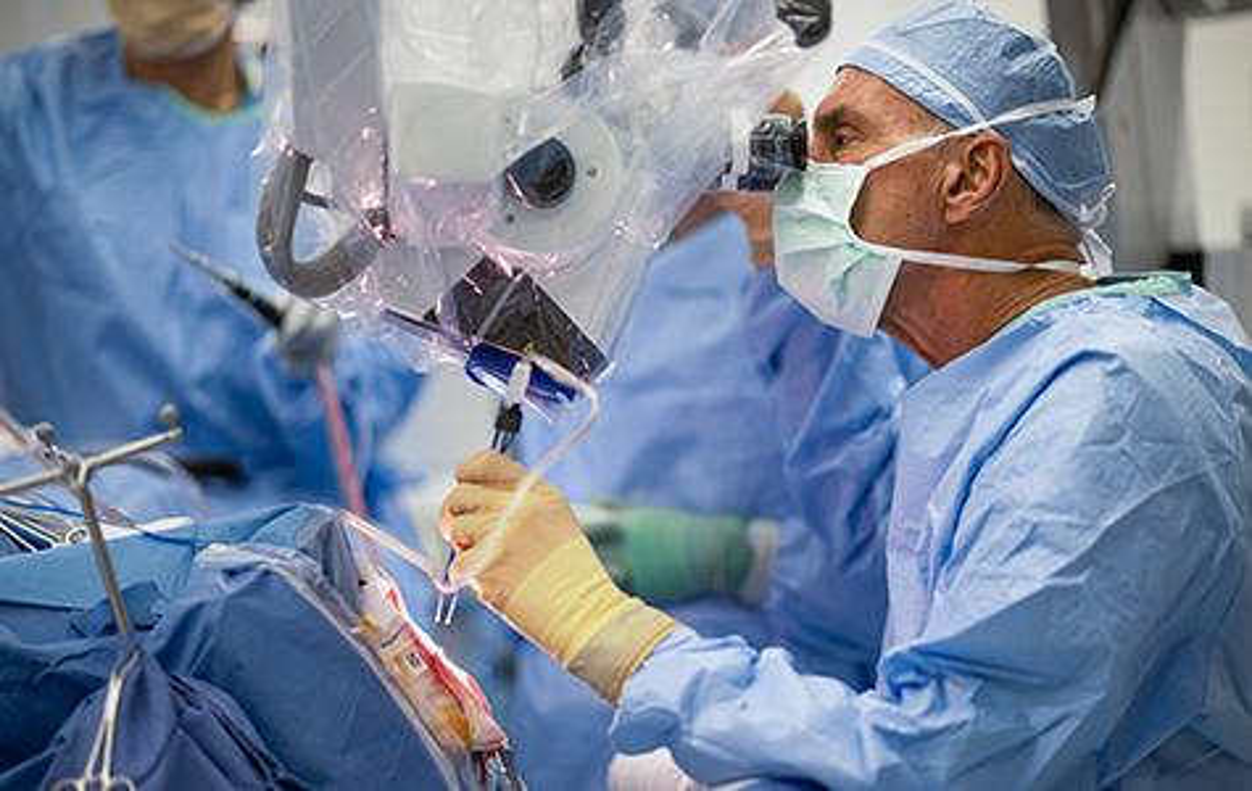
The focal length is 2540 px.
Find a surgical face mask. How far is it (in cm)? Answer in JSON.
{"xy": [855, 259], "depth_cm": 173.1}
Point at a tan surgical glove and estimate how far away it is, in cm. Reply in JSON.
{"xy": [546, 576], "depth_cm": 161.6}
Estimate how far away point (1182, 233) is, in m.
2.281
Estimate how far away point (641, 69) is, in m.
1.675
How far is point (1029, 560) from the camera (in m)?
1.533
